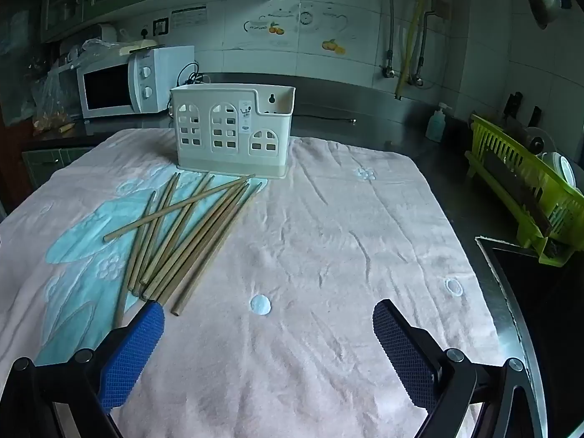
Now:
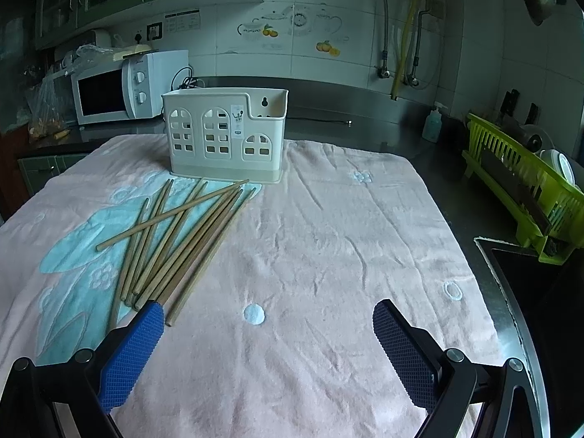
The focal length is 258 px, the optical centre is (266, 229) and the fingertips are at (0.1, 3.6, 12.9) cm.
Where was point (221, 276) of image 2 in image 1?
[228, 267]
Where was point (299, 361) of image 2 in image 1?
[304, 351]
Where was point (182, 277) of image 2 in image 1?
[189, 268]
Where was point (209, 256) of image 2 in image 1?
[216, 248]
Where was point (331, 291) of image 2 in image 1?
[336, 284]
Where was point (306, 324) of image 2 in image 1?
[312, 315]
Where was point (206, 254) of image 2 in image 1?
[213, 246]
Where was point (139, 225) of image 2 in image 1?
[146, 216]
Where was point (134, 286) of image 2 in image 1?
[142, 277]
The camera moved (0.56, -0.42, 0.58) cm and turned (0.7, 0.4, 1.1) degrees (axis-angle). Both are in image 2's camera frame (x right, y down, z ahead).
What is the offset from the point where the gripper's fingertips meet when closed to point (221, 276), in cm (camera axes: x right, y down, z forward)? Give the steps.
Same point in image 1: (228, 267)
Lens distortion: small
Corrected for the turn = (228, 267) rotated by (-0.7, -0.4, -1.1) degrees = (227, 271)
Disparity in x = 227 - 221 = 6 px, too small to triangulate
Depth by eye ~ 25.5 cm
Right of the camera ~ -4.6 cm
Down from the camera ~ 4.7 cm
Offset = (right, down, depth) - fingertips = (-4.6, 4.7, 25.5) - (0.1, 3.6, 12.9) = (-4.7, 1.1, 12.6) cm
Between the fingers? no
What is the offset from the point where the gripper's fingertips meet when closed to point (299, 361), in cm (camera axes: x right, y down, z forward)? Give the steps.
Same point in image 1: (304, 351)
Lens distortion: too large to triangulate
Depth by eye ~ 18.6 cm
Right of the camera ~ 2.7 cm
Down from the camera ~ 10.6 cm
Offset = (right, down, depth) - fingertips = (2.7, 10.6, 18.6) - (0.1, 3.6, 12.9) = (2.6, 7.0, 5.7) cm
Between the fingers? no
